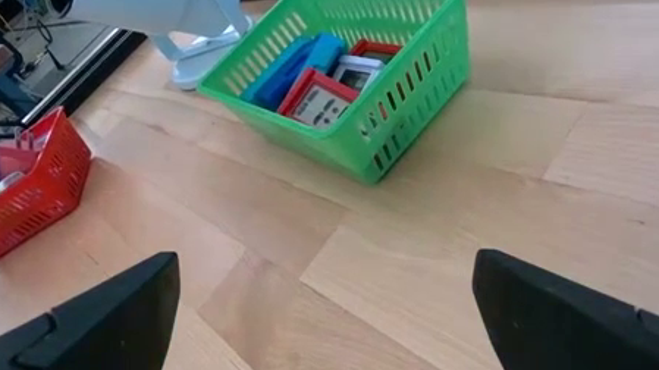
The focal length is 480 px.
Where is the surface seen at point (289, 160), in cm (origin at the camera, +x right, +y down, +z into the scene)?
(-2.7, -1.6, 31.5)

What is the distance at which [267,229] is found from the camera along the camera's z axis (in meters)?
0.282

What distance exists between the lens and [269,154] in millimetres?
331

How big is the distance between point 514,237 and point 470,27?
0.162m

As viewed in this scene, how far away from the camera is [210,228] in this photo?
31.0cm

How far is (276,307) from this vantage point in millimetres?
242

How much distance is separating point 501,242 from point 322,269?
3.39 inches

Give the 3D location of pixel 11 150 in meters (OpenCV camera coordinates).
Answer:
(-0.306, -0.033, 0.430)

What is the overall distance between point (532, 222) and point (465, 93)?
0.096 meters

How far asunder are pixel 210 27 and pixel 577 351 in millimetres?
442

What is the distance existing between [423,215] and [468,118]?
6.3 centimetres

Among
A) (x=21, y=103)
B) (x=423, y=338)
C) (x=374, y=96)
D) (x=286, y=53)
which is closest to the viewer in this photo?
(x=423, y=338)

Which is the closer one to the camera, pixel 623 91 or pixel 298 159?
pixel 623 91

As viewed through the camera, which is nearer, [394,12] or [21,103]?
[394,12]

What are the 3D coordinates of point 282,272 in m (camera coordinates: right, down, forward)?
(-0.026, 0.047, 0.254)

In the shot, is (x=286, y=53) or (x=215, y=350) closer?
(x=215, y=350)

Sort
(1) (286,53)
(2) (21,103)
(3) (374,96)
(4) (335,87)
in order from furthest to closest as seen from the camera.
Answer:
(2) (21,103) > (1) (286,53) > (4) (335,87) > (3) (374,96)

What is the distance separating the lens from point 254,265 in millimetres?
269

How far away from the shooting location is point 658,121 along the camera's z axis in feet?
0.685

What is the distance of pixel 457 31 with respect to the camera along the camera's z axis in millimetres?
248

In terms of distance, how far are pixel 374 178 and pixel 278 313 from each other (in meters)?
0.087

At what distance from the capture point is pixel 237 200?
12.40 inches

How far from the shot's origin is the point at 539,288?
8.6 centimetres
